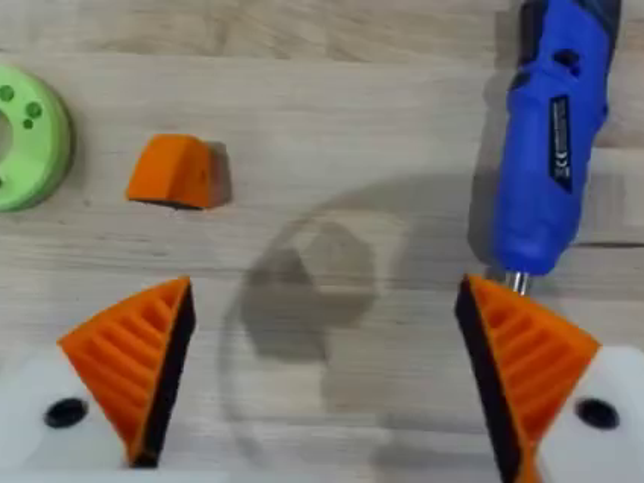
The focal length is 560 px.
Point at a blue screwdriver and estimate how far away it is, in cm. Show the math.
Pixel: (570, 28)
Endpoints: (506, 138), (591, 149)
Size in the image = sqrt((591 - 506)^2 + (149 - 138)^2) = 86 px
Physical size: about 4.4 cm
Depth = focal length * physical size / size in the image = 560 * 4.4 / 86 = 28.7 cm
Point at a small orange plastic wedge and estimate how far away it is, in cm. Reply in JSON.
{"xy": [170, 183], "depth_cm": 26.4}
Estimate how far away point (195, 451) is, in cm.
35.5
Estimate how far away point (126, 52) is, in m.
0.34
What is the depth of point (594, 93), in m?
0.30
